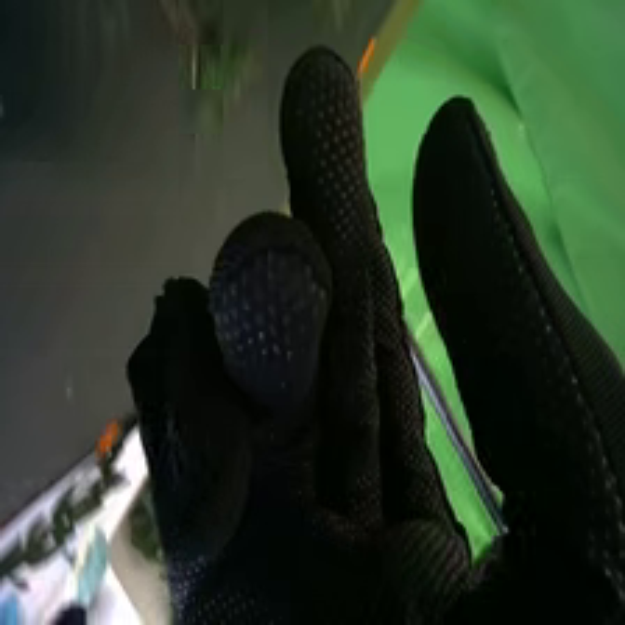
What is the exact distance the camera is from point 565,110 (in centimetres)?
108.4

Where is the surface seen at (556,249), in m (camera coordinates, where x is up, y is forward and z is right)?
(0.127, 1.165, 0.899)

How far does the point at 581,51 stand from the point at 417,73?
53.0cm

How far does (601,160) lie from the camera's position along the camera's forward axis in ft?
3.548

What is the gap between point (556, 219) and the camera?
1150mm

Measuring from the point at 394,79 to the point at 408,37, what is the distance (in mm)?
89

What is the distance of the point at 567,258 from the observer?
3.830ft

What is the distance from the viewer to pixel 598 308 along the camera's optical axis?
3.883ft

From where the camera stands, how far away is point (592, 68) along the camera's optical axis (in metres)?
1.041

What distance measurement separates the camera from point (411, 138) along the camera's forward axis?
3.788ft

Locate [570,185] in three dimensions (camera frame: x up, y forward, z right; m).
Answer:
(0.251, 1.119, 0.914)

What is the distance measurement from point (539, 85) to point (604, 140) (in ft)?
0.772

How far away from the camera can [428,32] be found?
1099 mm

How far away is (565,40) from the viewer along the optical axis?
1.048m

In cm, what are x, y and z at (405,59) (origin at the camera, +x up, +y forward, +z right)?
(50.1, 111.6, 32.1)
